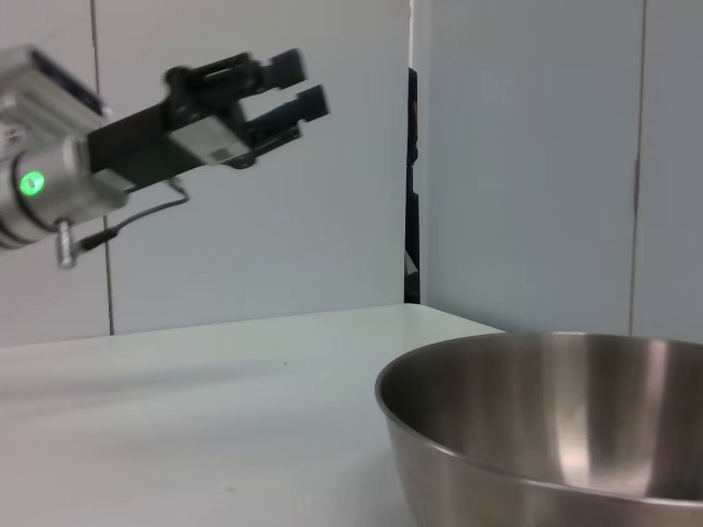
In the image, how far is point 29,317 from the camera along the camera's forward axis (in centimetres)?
78.6

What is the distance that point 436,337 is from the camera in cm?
83.4

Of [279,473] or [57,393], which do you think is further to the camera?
[57,393]

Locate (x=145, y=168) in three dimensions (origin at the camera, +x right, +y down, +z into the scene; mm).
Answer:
(-151, -68, 473)

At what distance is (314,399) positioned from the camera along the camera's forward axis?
597 mm

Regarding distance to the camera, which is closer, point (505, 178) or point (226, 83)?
point (226, 83)

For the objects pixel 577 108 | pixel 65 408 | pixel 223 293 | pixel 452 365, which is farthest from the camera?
pixel 223 293

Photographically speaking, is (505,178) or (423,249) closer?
(505,178)

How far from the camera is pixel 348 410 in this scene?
0.568 m

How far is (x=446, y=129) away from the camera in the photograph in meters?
0.967

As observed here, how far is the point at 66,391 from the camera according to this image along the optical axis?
61.6cm

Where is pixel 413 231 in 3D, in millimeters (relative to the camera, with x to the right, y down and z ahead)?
(88, -55, 1066)

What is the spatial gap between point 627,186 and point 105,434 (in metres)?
0.525

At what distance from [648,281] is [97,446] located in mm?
512

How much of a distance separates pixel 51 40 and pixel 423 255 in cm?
59.3

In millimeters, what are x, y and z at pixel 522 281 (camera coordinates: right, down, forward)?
(204, 21, 831)

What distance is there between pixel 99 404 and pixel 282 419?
16.6 centimetres

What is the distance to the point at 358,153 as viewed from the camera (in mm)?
984

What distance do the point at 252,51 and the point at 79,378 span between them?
0.470 metres

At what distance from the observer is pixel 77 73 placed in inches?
30.50

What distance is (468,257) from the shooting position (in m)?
0.940

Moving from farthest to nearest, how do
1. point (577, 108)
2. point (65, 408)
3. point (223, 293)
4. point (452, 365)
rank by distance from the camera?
1. point (223, 293)
2. point (577, 108)
3. point (65, 408)
4. point (452, 365)

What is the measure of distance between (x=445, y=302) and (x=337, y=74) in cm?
37.2
